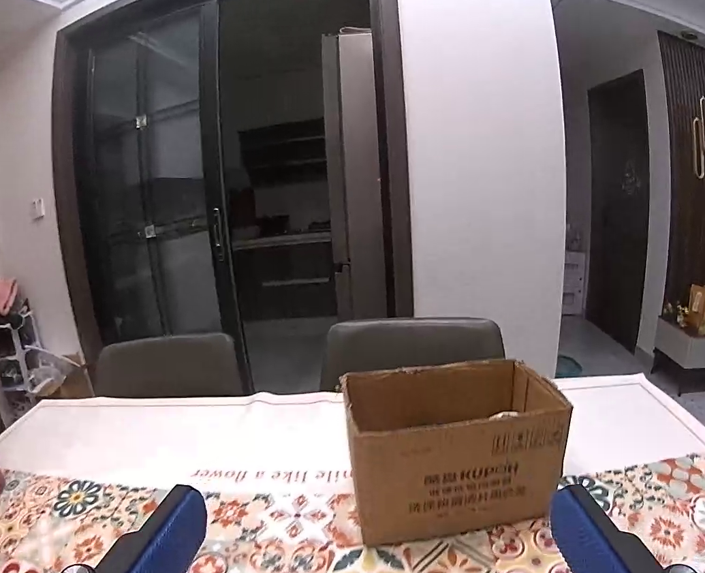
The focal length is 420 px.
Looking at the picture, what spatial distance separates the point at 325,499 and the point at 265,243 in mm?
3192

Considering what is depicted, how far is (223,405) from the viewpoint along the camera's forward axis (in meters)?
0.767

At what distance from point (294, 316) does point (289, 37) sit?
235.7 cm

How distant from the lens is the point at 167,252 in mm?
1724

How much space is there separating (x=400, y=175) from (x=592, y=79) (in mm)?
2748

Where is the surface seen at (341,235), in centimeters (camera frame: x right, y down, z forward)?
(-4.7, -22.0, 179.3)

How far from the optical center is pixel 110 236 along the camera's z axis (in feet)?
5.672

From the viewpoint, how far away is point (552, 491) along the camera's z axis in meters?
0.392

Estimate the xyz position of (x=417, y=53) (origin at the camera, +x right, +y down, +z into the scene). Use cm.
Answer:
(21.6, -86.6, 135.5)

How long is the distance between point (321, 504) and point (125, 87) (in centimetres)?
191.4

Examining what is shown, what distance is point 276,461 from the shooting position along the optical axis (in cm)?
57.3

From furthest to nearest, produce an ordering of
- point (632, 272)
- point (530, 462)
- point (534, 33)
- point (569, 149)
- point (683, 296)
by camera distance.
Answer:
point (569, 149) > point (632, 272) > point (683, 296) > point (534, 33) > point (530, 462)

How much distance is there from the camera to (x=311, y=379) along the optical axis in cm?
255.6

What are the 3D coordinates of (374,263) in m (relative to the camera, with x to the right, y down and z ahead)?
(0.091, -0.096, 1.726)

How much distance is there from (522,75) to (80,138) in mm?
1905

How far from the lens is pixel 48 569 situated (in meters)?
0.334

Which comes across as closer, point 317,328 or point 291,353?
point 291,353

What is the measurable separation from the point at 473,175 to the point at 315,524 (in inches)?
51.25

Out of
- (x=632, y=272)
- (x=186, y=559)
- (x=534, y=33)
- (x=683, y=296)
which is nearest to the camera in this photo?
(x=186, y=559)

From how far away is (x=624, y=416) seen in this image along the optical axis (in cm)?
59.3

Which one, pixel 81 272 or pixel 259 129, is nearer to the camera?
pixel 81 272

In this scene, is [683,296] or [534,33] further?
[683,296]

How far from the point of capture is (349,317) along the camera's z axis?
1870mm
